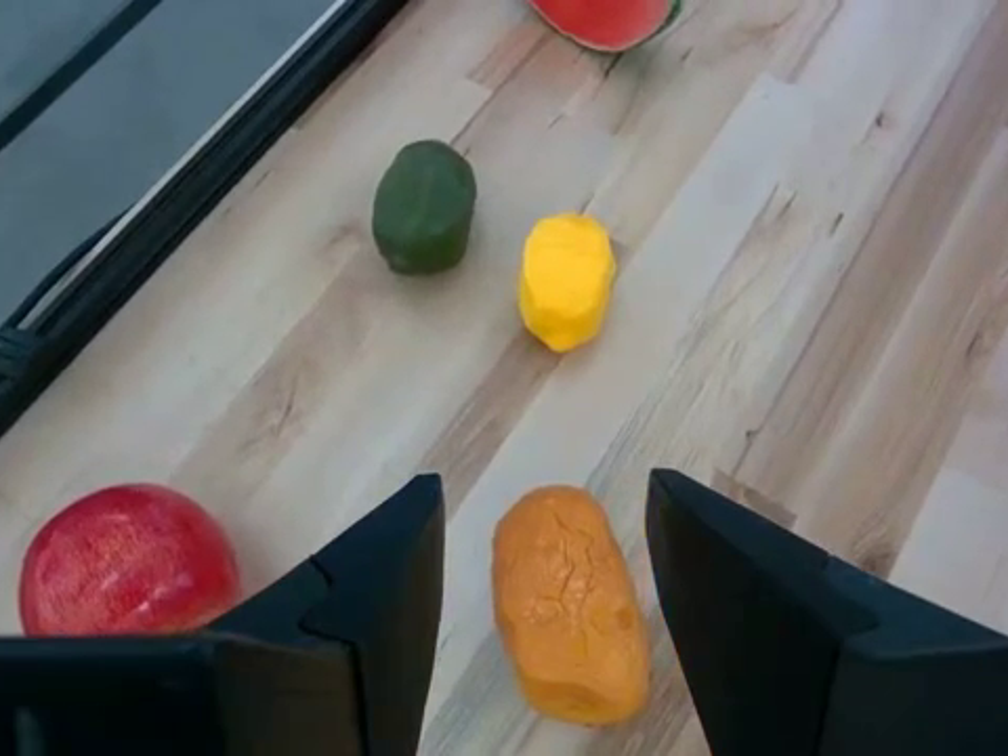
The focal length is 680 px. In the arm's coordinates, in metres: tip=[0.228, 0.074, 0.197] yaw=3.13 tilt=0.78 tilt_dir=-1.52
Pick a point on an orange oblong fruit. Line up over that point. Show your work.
Orange oblong fruit: pixel (570, 605)
Spot straight below the gripper: (536, 613)
Error right in the image ~ 0.013 m
Error up in the image ~ 0.002 m
Image right, in the arm's axes = (cos(yaw), sin(yaw)) = (cos(3.13), sin(3.13)) = (-1.000, 0.012)
Image up, in the arm's axes = (-sin(yaw), cos(yaw)) = (-0.012, -1.000)
Move = error right * image right + error up * image up = 0.013 * (-1.000, 0.012) + 0.002 * (-0.012, -1.000) = (-0.013, -0.002) m
Goal = tip + move = (0.228, 0.074) + (-0.013, -0.002) = (0.215, 0.072) m
Length of the move = sqrt((-0.013)**2 + (-0.002)**2) = 0.013 m
Already lined up (within 0.02 m)? 0.013 < 0.02, so yes
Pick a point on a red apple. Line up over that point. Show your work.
Red apple: pixel (129, 565)
Spot straight below the gripper: (536, 613)
Error right in the image ~ -0.154 m
Error up in the image ~ 0.016 m
Image right, in the arm's axes = (cos(yaw), sin(yaw)) = (cos(3.13), sin(3.13)) = (-1.000, 0.012)
Image up, in the arm's axes = (-sin(yaw), cos(yaw)) = (-0.012, -1.000)
Move = error right * image right + error up * image up = -0.154 * (-1.000, 0.012) + 0.016 * (-0.012, -1.000) = (0.154, -0.018) m
Goal = tip + move = (0.228, 0.074) + (0.154, -0.018) = (0.382, 0.056) m
Length of the move = sqrt(0.154**2 + (-0.018)**2) = 0.155 m
Already lined up (within 0.02 m)? 0.155 >= 0.02, so no
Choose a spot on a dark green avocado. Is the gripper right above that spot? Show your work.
Dark green avocado: pixel (425, 204)
Spot straight below the gripper: (536, 613)
Error right in the image ~ -0.049 m
Error up in the image ~ 0.195 m
Image right, in the arm's axes = (cos(yaw), sin(yaw)) = (cos(3.13), sin(3.13)) = (-1.000, 0.012)
Image up, in the arm's axes = (-sin(yaw), cos(yaw)) = (-0.012, -1.000)
Move = error right * image right + error up * image up = -0.049 * (-1.000, 0.012) + 0.195 * (-0.012, -1.000) = (0.047, -0.196) m
Goal = tip + move = (0.228, 0.074) + (0.047, -0.196) = (0.275, -0.122) m
Length of the move = sqrt(0.047**2 + (-0.196)**2) = 0.202 m
Lined up (within 0.02 m)? 0.202 >= 0.02, so no
